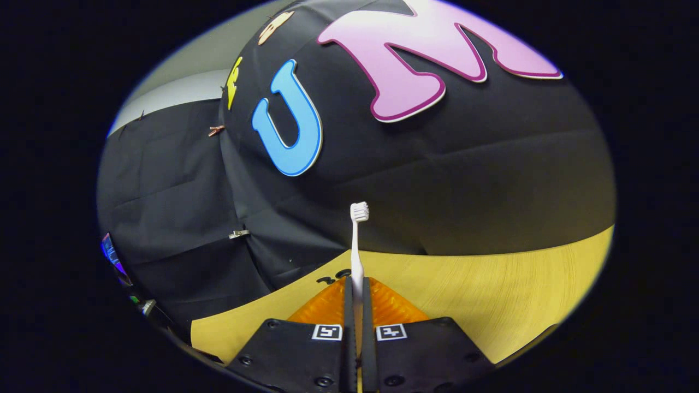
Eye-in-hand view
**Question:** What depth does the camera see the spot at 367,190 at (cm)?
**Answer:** Its depth is about 36.2 cm.

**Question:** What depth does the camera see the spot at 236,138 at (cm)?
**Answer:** Its depth is about 65.4 cm.

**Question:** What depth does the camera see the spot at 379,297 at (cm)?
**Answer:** Its depth is about 10.2 cm.

